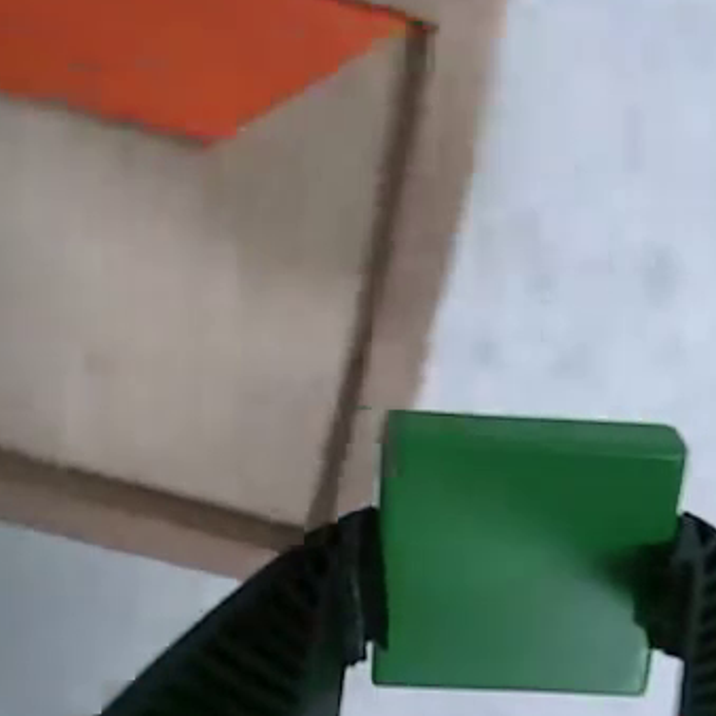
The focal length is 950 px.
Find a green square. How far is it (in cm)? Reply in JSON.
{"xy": [526, 558], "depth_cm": 12.1}
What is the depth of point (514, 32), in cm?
14.0
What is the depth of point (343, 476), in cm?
17.3
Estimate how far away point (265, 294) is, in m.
0.161
